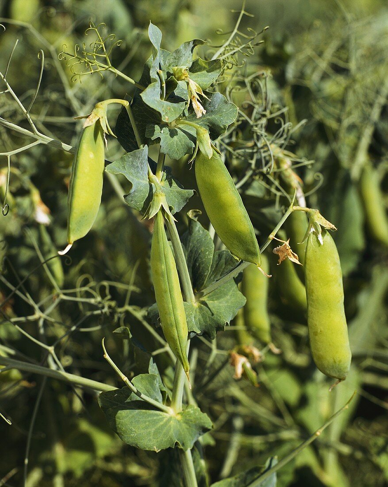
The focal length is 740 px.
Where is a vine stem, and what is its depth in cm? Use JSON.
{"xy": [247, 264], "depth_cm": 32.4}
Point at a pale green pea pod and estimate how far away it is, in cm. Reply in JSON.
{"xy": [168, 292], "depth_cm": 29.8}
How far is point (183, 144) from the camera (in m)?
0.307
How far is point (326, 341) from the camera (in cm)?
32.4
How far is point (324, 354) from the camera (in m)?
0.325
